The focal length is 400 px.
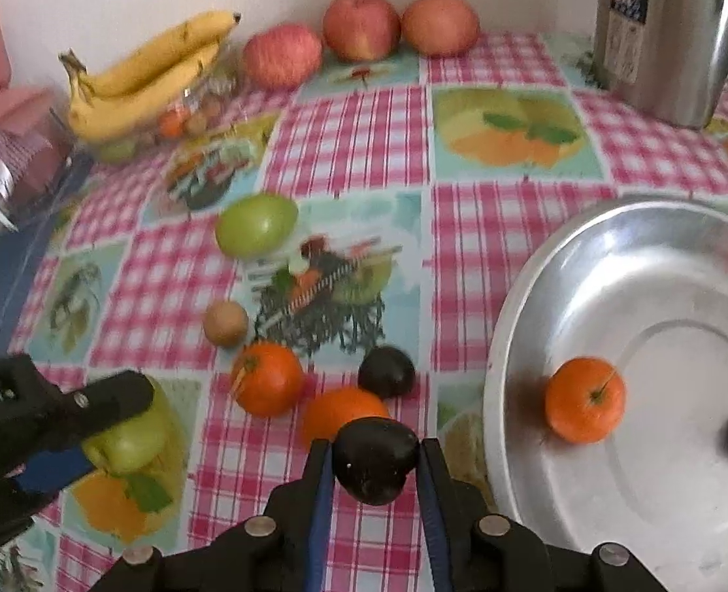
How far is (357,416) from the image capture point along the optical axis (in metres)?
0.157

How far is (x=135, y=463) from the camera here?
5.35 inches

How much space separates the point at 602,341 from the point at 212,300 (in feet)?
0.755

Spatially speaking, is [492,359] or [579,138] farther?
[579,138]

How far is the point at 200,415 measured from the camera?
8.20 inches

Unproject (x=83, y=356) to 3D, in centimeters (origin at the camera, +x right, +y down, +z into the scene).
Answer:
(-22.0, 4.0, 25.7)

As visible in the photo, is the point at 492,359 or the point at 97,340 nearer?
the point at 492,359

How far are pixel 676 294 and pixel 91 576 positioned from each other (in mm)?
398

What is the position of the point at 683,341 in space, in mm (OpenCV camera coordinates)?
(171, 18, 163)

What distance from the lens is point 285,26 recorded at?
33.1 centimetres

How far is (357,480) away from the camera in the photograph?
11.0 cm

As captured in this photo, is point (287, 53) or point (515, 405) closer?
point (515, 405)

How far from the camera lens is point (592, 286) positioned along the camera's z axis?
0.605 feet

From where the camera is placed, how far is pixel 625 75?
24.7 centimetres

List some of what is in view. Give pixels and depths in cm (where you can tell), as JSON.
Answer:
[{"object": "green apple", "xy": [255, 223], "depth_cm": 23.1}, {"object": "dark plum", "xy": [374, 460], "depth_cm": 10.9}, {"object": "metal tray", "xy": [510, 317], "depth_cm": 16.0}, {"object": "steel thermos", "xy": [661, 9]}, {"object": "small brown fruit", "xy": [225, 322], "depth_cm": 21.1}]

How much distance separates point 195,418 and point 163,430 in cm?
6.2

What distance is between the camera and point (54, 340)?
27.8 cm

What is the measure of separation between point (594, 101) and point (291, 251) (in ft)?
0.902
